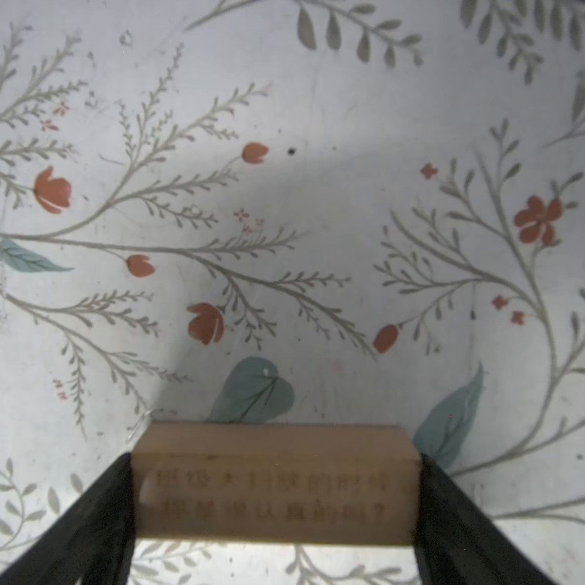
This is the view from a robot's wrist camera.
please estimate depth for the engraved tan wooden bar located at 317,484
~84mm
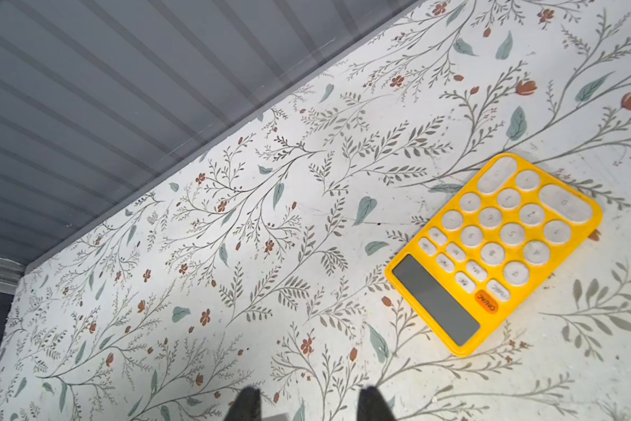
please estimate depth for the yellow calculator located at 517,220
~270mm
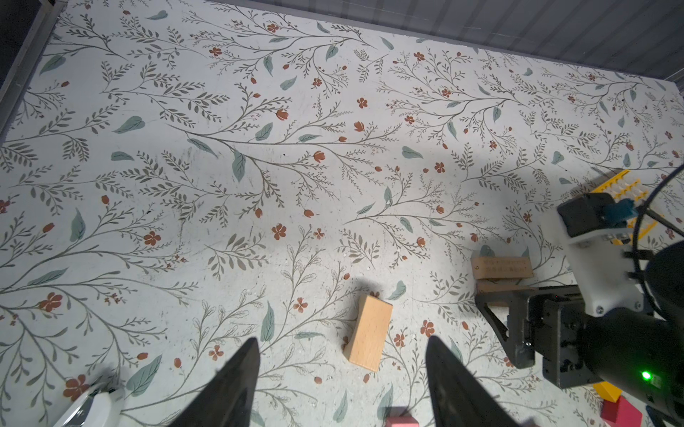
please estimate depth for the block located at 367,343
~231mm
